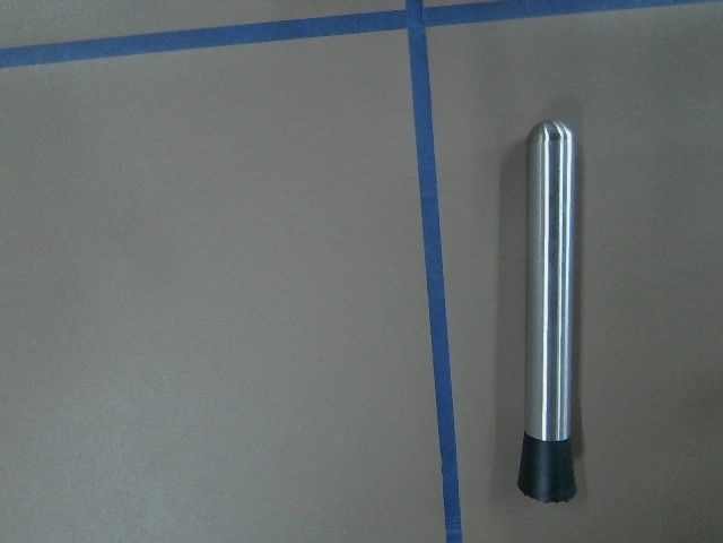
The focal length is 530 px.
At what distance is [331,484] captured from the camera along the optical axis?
318mm

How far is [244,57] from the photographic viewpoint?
11.09 inches

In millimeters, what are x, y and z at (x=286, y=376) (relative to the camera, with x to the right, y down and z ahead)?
(-44, 59, 308)

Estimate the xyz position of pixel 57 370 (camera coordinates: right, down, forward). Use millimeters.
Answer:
(-177, 56, 305)

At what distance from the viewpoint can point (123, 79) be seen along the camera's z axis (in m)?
0.282

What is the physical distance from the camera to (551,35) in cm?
28.2

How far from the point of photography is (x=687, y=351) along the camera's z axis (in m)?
0.309

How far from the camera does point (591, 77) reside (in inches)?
11.25

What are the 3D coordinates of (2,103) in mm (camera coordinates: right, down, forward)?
(-194, -93, 283)

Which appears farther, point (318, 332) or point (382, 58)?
point (318, 332)

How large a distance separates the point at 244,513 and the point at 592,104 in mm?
311

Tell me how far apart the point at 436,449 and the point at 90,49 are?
29.7cm

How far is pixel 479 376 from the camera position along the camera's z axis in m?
0.309

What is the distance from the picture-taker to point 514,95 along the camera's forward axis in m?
0.287

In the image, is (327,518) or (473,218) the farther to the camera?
(327,518)

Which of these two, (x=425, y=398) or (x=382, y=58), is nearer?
(x=382, y=58)

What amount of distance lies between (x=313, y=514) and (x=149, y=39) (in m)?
0.287

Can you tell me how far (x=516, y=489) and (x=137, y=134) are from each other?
302 mm

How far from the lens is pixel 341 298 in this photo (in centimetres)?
30.2

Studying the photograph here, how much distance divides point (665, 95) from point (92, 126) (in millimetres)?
314

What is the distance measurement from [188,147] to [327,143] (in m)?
0.076
